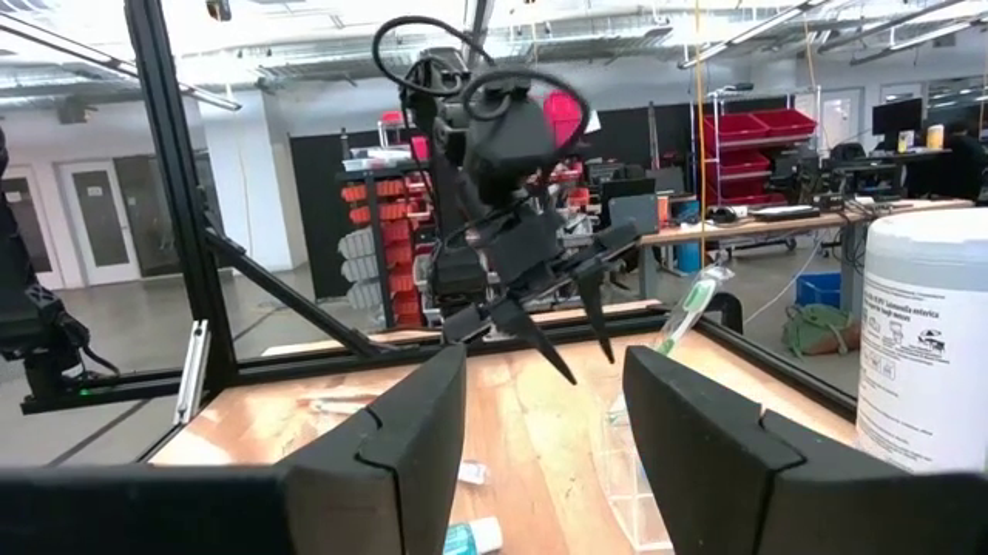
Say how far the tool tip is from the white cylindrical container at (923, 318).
Around 27.0cm.

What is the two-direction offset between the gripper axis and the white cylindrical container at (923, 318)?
Right by 22.0cm, then down by 5.7cm.

